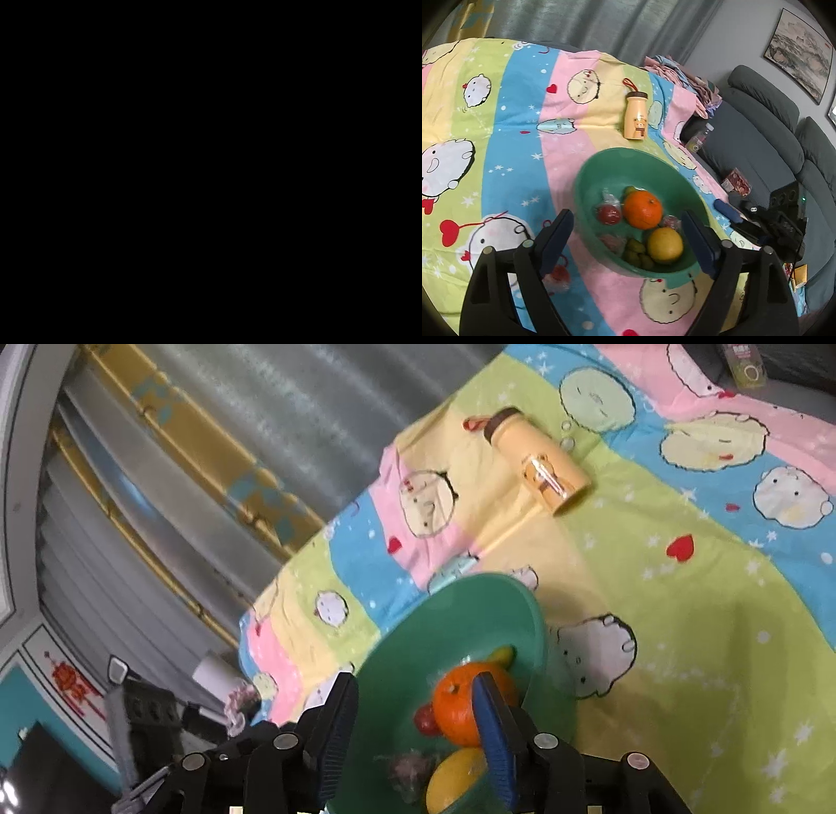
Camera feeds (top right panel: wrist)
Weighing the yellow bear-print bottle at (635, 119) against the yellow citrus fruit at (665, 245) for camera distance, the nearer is the yellow citrus fruit.
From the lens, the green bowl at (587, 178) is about 20.6 centimeters away.
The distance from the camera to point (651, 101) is 51.5 centimeters.
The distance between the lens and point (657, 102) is 54.8 centimeters.
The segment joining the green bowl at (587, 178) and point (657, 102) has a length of 45.9 centimeters.
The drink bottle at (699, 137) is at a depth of 67.2 centimeters.
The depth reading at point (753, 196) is 55.3 centimeters.
